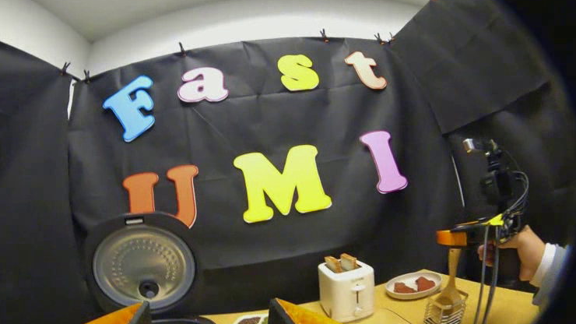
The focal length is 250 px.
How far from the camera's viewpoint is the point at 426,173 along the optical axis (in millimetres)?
1056

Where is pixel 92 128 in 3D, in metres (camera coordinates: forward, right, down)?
(0.919, -0.921, -0.225)

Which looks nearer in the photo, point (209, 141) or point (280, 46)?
point (209, 141)

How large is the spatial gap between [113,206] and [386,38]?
199.8 centimetres

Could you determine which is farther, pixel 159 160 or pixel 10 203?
pixel 159 160

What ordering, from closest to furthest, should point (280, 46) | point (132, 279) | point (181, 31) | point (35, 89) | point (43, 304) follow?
point (132, 279)
point (43, 304)
point (35, 89)
point (280, 46)
point (181, 31)

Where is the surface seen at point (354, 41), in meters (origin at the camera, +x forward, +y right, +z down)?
(1.343, 0.470, -0.848)

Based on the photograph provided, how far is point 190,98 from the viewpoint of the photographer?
104.7 cm

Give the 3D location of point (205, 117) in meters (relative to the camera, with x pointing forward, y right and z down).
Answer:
(1.027, -0.350, -0.230)

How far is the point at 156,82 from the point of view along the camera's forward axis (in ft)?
3.495

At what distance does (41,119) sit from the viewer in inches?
26.85

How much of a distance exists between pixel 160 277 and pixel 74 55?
223.9 centimetres

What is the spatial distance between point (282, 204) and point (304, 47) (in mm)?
955

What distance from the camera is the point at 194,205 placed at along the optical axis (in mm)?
879

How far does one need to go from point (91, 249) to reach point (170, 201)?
1.925 ft

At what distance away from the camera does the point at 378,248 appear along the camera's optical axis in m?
0.918

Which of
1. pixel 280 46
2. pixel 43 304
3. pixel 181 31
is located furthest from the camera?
pixel 181 31

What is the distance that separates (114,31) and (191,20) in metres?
0.926

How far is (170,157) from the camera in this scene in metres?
0.941

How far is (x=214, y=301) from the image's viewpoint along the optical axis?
29.37 inches

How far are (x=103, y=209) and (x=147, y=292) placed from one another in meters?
0.683

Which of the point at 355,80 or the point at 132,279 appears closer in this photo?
the point at 132,279

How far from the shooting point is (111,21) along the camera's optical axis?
1530 millimetres
